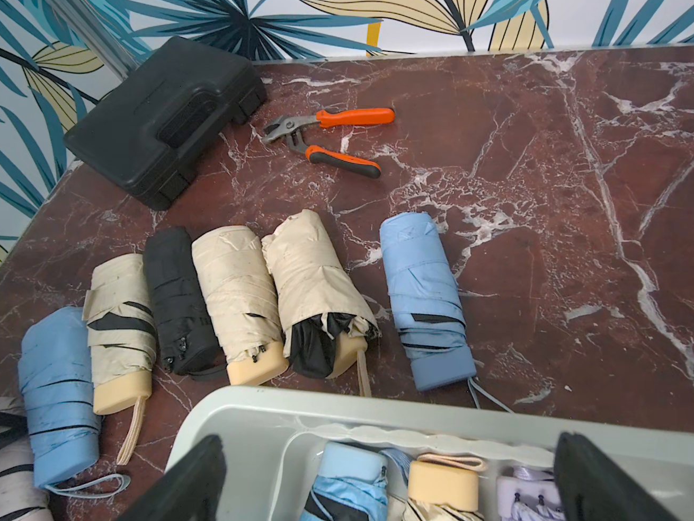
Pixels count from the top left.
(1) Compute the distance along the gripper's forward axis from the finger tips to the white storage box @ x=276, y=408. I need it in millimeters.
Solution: 76 mm
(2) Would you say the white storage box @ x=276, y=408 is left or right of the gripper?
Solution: left
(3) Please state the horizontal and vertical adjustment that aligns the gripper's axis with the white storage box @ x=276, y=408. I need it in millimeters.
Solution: left 64 mm, then down 73 mm
